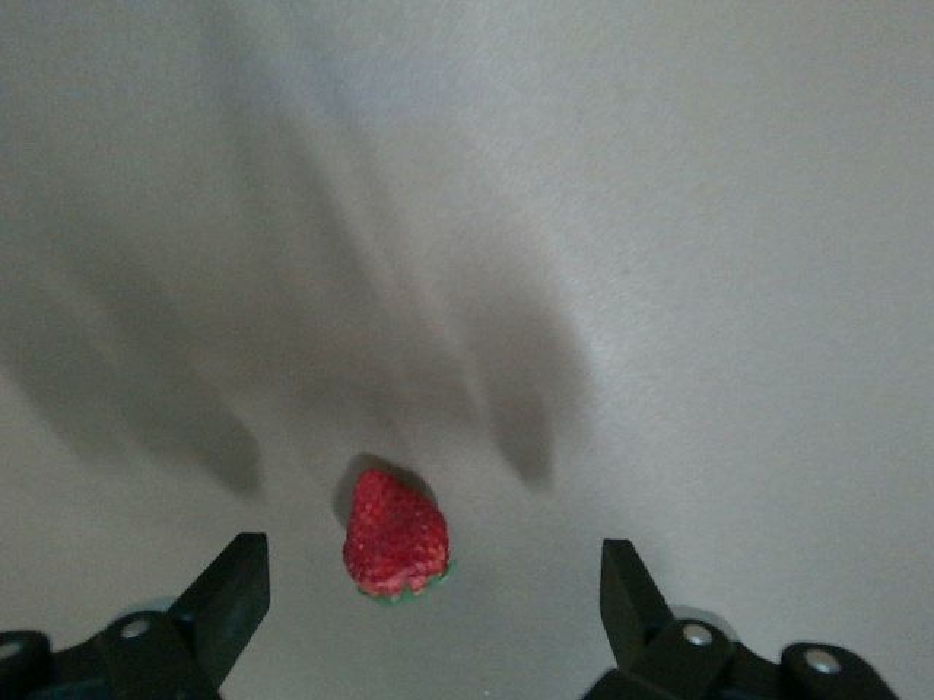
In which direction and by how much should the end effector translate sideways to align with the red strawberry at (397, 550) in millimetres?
left by 11 mm
